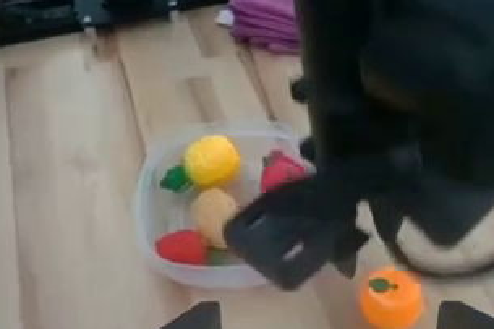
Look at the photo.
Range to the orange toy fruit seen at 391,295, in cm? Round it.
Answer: Close to 42 cm.
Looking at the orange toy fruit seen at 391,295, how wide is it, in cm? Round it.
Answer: Approximately 5 cm.
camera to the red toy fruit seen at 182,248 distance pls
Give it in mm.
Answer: The camera is 459 mm from the red toy fruit seen at 182,248.
